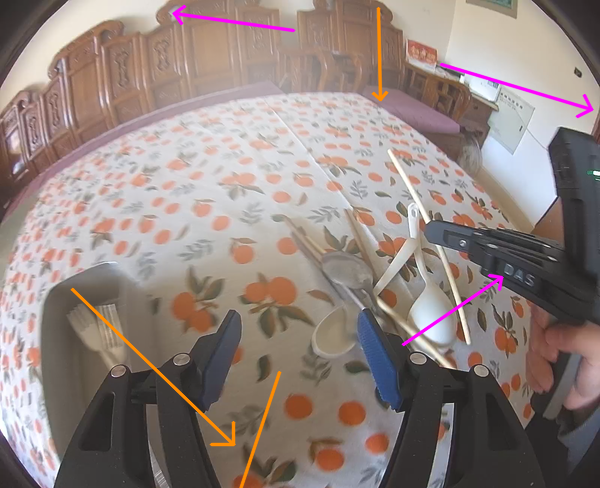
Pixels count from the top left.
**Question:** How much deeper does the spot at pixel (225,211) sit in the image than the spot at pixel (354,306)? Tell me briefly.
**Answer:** Approximately 5.8 cm.

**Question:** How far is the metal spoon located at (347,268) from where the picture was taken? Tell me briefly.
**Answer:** About 19.4 cm from the camera.

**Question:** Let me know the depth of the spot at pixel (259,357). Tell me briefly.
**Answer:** About 16.3 cm.

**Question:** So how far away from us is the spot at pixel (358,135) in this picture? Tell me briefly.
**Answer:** Its depth is about 37.7 cm.

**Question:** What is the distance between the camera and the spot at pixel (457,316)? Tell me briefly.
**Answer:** About 18.5 cm.

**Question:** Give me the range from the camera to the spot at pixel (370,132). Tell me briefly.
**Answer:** It's about 38.9 cm away.

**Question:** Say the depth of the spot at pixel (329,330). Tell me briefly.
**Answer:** Close to 16.7 cm.

